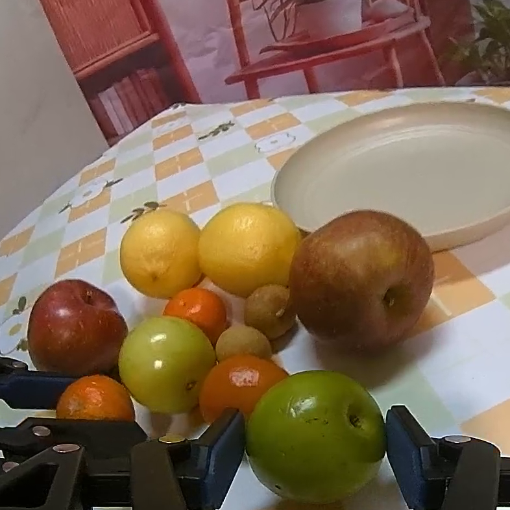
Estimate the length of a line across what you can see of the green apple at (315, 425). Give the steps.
Physical size ≈ 4.0 cm
Edge pixels: (315, 370), (315, 503)
Size in the image = 503 - 370 = 133 px
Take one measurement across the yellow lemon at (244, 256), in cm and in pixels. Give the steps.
Physical size ≈ 5.2 cm
Edge pixels: (233, 294), (260, 204)
Size in the image = √((260 - 233)² + (294 - 204)²) = 94 px
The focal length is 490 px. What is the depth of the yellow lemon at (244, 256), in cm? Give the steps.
Depth = focal length · physical size / size in the image = 490 · 5.2 / 94 = 27.1 cm
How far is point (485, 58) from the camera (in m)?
1.001
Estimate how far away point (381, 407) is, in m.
0.208
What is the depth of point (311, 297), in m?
0.213
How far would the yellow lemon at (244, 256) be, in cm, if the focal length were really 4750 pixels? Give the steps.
Depth = focal length · physical size / size in the image = 4750 · 5.2 / 94 = 262.8 cm
